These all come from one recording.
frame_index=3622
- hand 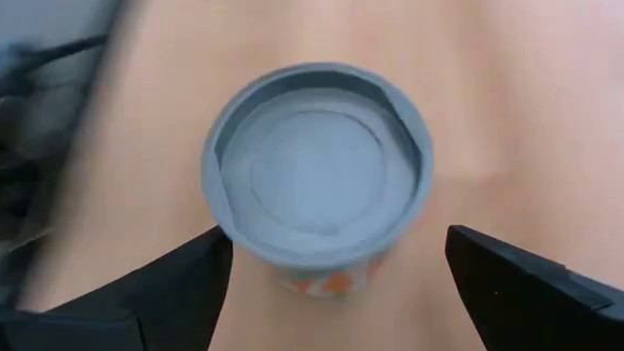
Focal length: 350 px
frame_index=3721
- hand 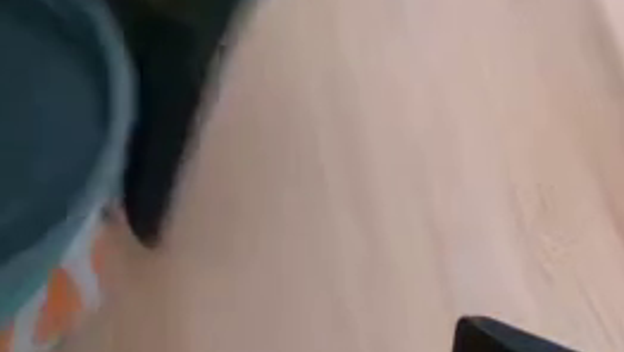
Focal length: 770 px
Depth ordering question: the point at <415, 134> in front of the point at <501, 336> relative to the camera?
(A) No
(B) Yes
A

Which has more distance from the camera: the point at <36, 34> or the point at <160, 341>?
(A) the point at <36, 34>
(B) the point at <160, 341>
B

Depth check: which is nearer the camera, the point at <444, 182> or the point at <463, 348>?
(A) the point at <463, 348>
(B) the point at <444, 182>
A

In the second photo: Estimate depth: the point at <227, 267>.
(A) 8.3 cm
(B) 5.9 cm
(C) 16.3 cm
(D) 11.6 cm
C

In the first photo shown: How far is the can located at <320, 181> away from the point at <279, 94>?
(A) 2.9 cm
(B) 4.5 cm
A

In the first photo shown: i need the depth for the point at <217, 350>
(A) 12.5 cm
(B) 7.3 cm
A

